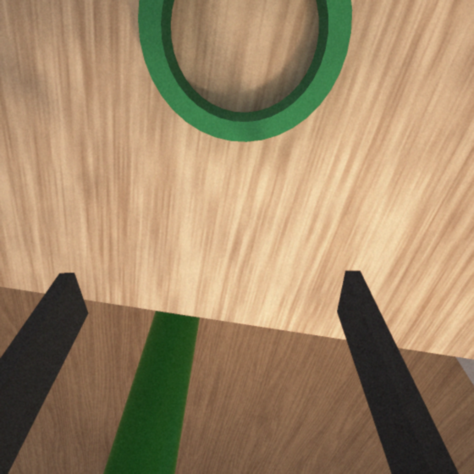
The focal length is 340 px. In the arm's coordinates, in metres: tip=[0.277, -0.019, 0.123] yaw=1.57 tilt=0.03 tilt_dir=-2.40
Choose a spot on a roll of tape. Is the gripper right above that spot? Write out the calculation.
Roll of tape: pixel (243, 122)
Where the gripper would land: (226, 174)
Gap right in the image ≈ 0.010 m
Gap up in the image ≈ 0.037 m
Image right, in the arm's axes = (cos(yaw), sin(yaw)) = (cos(1.57), sin(1.57)) = (0.001, 1.000)
Image up, in the arm's axes = (-sin(yaw), cos(yaw)) = (-1.000, 0.001)
Move = gap right × image right + gap up × image up = 0.010 × (0.001, 1.000) + 0.037 × (-1.000, 0.001) = (-0.037, 0.010) m
Target = tip + move = (0.277, -0.019) + (-0.037, 0.010) = (0.240, -0.009) m
Length of the move = √((-0.037)² + 0.010²) = 0.038 m
Lined up (within 0.02 m)? 0.038 ≥ 0.02, so no
